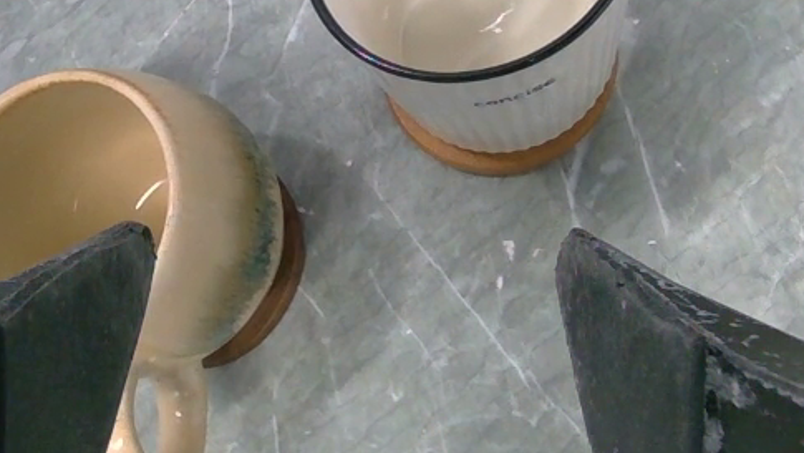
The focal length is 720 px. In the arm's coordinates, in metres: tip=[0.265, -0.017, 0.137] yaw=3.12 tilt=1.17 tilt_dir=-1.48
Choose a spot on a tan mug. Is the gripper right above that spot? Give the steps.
Tan mug: at (176, 189)
Going straight down, the gripper lands at: (453, 287)
Error right in the picture ≈ -0.061 m
Error up in the picture ≈ 0.020 m
Picture right, in the arm's axes = (cos(yaw), sin(yaw)) = (cos(3.12), sin(3.12)) = (-1.000, 0.022)
Picture up, in the arm's axes = (-sin(yaw), cos(yaw)) = (-0.022, -1.000)
Move = error right × picture right + error up × picture up = -0.061 × (-1.000, 0.022) + 0.020 × (-0.022, -1.000) = (0.061, -0.021) m
Goal = tip + move = (0.265, -0.017) + (0.061, -0.021) = (0.326, -0.038) m
Length of the move = √(0.061² + (-0.021)²) = 0.065 m
Lined up (within 0.02 m)? 0.065 ≥ 0.02, so no
